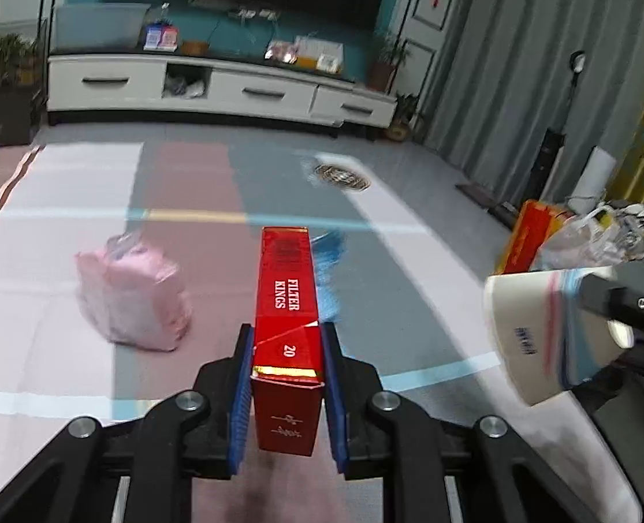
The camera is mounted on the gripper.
the depth at the crumpled blue wrapper near 328,248?
Options: 18 inches | 10 inches | 34 inches | 63 inches
10 inches
distance from camera to the point at 105,385?
Options: 7 inches | 3 inches | 4 inches | 2 inches
7 inches
Assess if the red rectangular cardboard cigarette box near 287,331 is at a larger distance from the camera than the point at 369,216.
Options: No | Yes
No
Seen from the camera, which is farther off, the point at 489,208 or the point at 493,347?
Options: the point at 489,208 | the point at 493,347
the point at 489,208
Tell me if the point at 124,237 is beyond 4.5 inches from the camera.
Options: No | Yes
Yes
